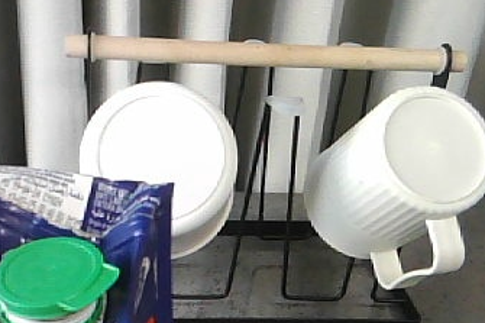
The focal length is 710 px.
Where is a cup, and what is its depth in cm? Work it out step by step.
Pixel: (394, 181)
Endpoints: (356, 123), (464, 252)
Size in the image = sqrt((464 - 356)^2 + (252 - 123)^2) = 168 px
True size ≈ 9.3 cm
Distance = focal length * true size / size in the image = 710 * 9.3 / 168 = 39.3 cm
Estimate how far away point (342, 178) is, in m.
0.417
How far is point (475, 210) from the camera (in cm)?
64.9
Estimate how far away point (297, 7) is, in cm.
55.2
